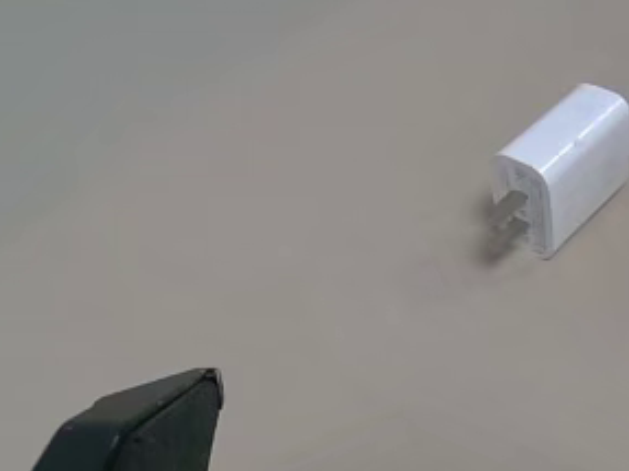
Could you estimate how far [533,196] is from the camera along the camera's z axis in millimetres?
260

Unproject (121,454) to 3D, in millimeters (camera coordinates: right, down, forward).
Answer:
(-16, 19, 74)

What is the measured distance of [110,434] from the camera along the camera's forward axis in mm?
76

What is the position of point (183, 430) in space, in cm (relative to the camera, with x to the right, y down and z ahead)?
(-1.3, 2.0, 8.9)

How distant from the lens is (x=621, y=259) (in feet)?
0.884

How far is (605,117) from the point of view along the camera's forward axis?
0.864 ft

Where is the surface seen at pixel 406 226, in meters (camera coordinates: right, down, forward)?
(0.032, -0.003, 0.303)

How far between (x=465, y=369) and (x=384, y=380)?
0.024 meters

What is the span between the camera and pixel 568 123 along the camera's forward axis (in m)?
0.264

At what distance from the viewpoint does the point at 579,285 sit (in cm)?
26.6

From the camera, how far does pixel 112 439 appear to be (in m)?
0.075

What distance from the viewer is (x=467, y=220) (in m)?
0.298

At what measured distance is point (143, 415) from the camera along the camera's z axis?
81 millimetres
